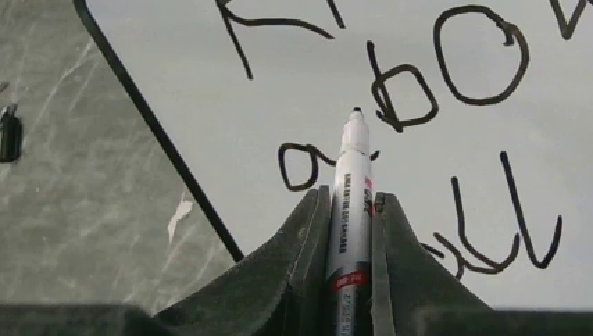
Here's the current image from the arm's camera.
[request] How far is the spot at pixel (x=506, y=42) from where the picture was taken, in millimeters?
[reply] Approx. 249 mm
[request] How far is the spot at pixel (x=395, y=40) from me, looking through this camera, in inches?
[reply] Approx. 10.3 in
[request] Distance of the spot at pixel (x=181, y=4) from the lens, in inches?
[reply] Approx. 11.2 in
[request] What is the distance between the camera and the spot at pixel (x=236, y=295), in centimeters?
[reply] Approx. 8.6 cm
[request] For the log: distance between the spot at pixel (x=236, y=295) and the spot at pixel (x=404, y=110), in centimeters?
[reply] Approx. 19.7 cm
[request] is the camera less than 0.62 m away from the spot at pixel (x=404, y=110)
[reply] Yes
